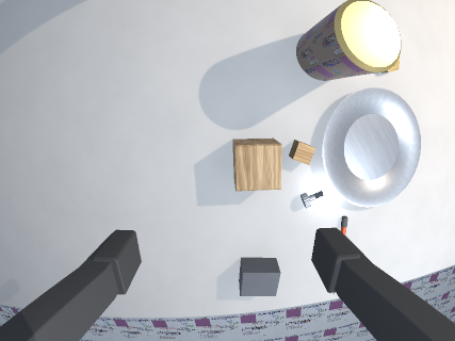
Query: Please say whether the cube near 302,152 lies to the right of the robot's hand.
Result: yes
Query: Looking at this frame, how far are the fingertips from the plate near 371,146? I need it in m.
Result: 0.294m
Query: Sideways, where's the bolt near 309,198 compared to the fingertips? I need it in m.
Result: right 0.109m
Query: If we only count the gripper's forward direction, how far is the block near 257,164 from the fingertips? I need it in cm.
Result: 17.3cm
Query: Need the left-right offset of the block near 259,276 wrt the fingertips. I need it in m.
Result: right 0.046m
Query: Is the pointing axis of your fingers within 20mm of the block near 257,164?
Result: no
